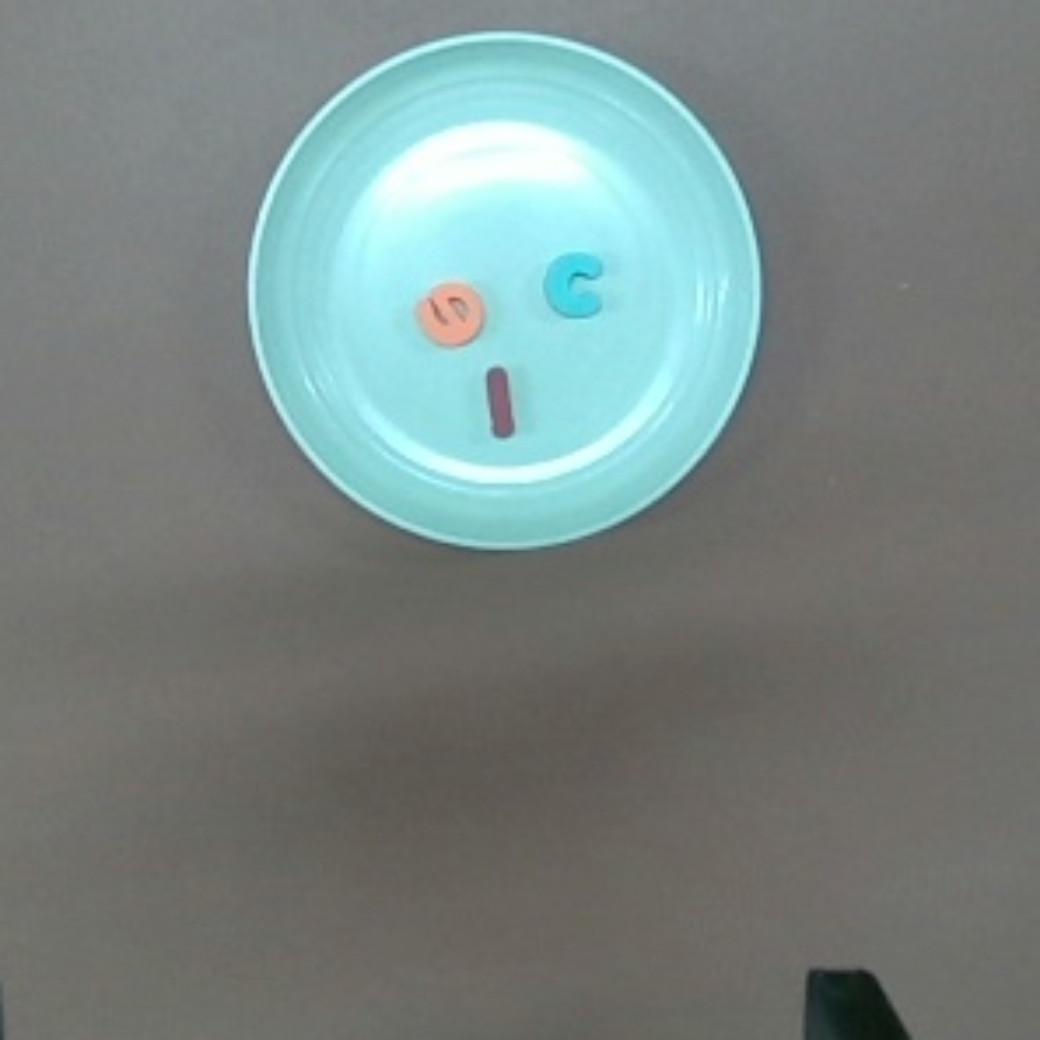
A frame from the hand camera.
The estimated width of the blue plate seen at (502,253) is 19.6 cm.
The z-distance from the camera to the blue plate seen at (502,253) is 53.8 cm.
